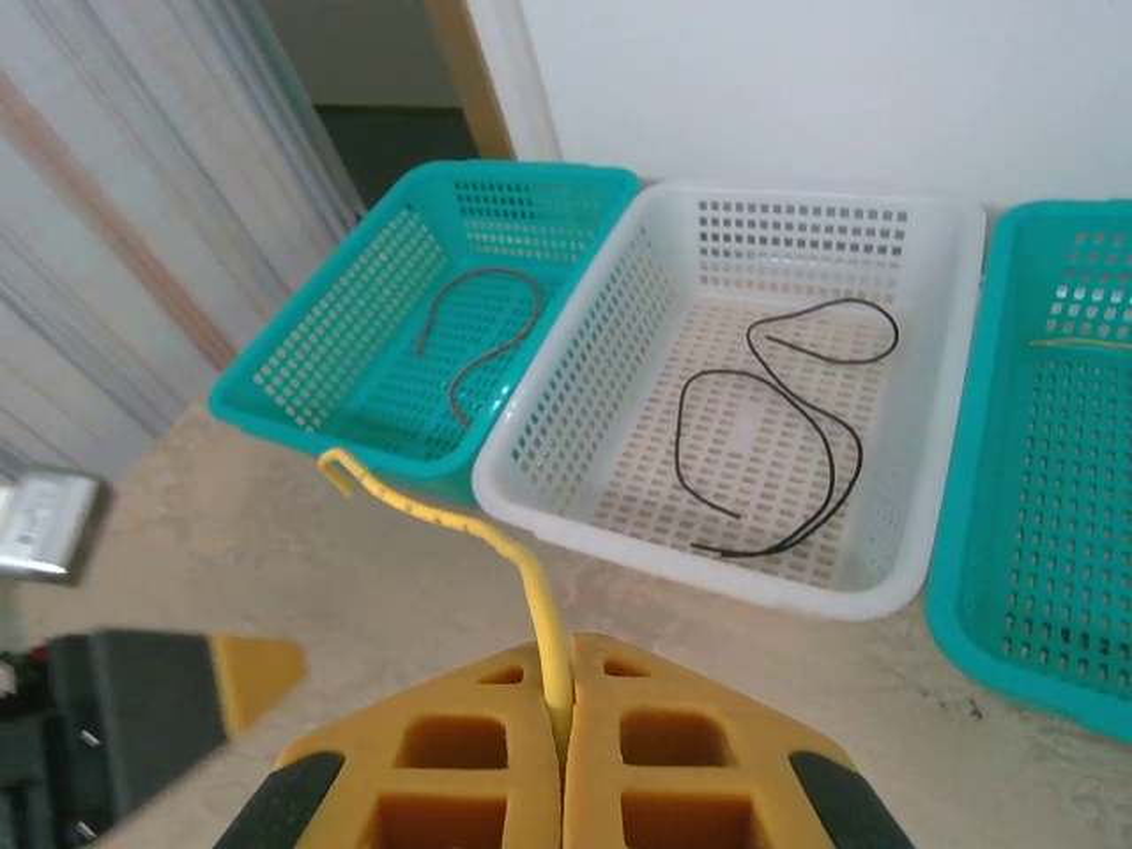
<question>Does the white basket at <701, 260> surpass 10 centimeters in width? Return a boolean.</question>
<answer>true</answer>
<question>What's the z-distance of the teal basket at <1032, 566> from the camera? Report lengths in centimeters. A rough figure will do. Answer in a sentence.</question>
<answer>The camera sees the teal basket at <1032, 566> at a depth of 42 centimeters.</answer>
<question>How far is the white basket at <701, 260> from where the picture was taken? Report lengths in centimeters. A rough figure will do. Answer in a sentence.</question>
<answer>The depth of the white basket at <701, 260> is 62 centimeters.</answer>
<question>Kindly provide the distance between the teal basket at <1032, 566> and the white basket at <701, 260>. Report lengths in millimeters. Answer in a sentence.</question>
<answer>A straight line from the teal basket at <1032, 566> to the white basket at <701, 260> would be 349 millimeters long.</answer>
